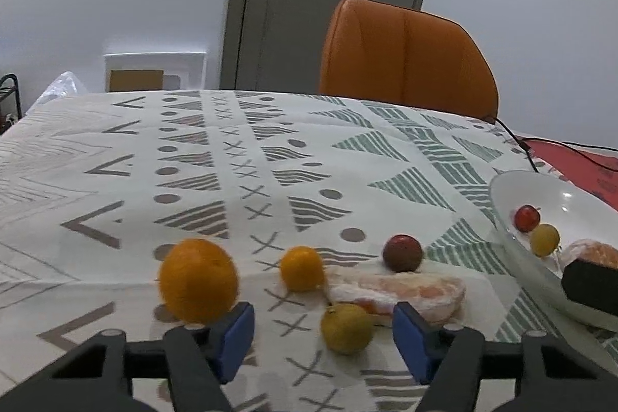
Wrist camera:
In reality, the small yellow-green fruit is 3 centimeters wide.
